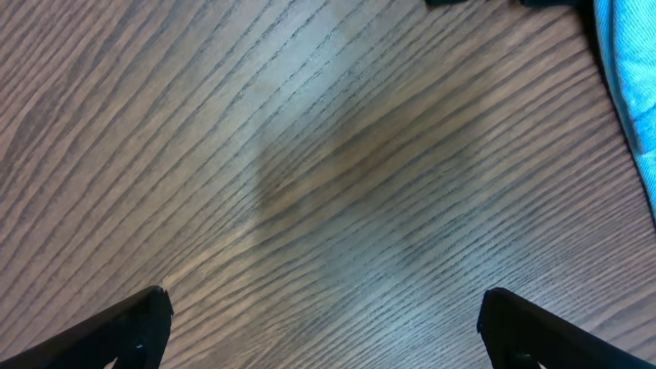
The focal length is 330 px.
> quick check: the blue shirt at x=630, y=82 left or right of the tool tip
Right for the blue shirt at x=630, y=82.
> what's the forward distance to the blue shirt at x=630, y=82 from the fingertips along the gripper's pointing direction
The blue shirt at x=630, y=82: 7.5 cm.
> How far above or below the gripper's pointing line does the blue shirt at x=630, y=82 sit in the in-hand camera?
5.2 cm up in the wrist view.
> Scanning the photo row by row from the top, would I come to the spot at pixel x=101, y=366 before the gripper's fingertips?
No.
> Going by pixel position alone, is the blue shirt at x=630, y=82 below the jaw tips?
No.
